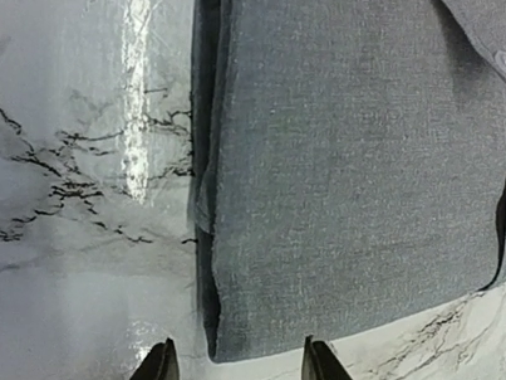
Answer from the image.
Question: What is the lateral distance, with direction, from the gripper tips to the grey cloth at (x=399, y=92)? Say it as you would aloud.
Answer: Right: five centimetres

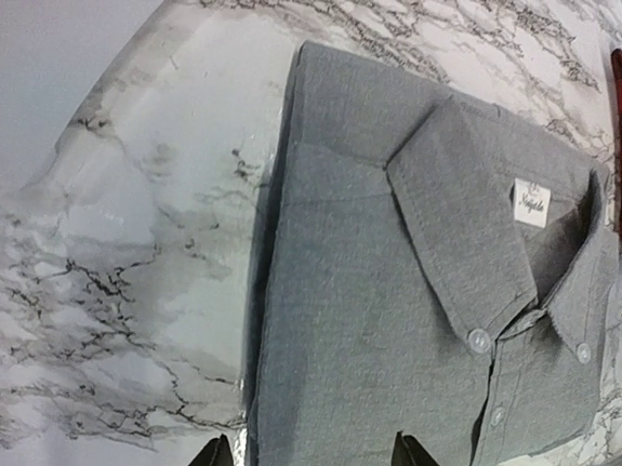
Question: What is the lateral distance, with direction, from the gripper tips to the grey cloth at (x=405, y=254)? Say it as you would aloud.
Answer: Right: four centimetres

